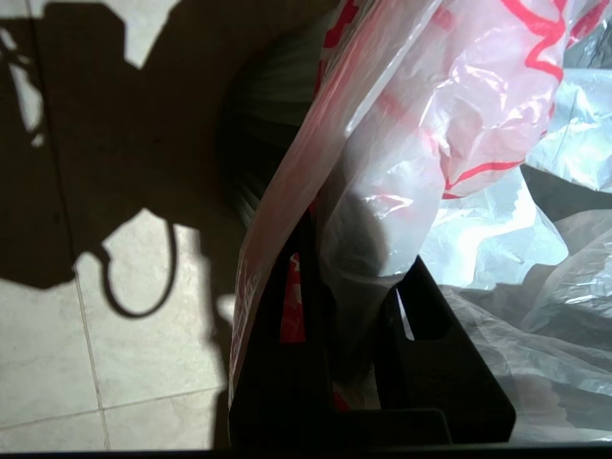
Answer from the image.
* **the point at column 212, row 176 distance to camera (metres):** 0.373
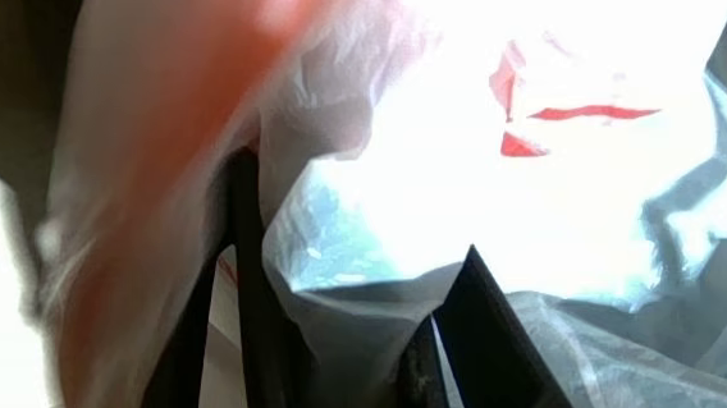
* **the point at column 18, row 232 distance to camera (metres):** 0.384
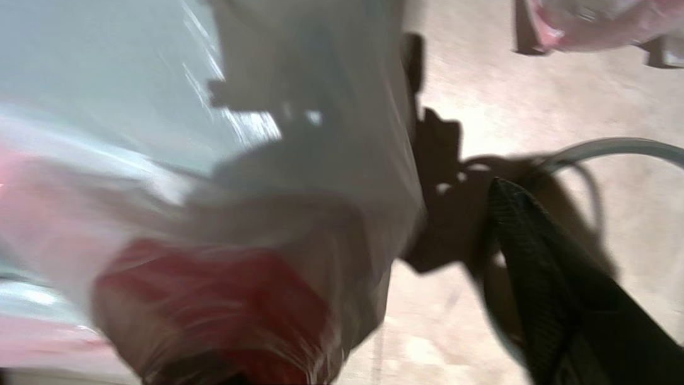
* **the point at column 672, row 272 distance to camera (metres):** 0.370
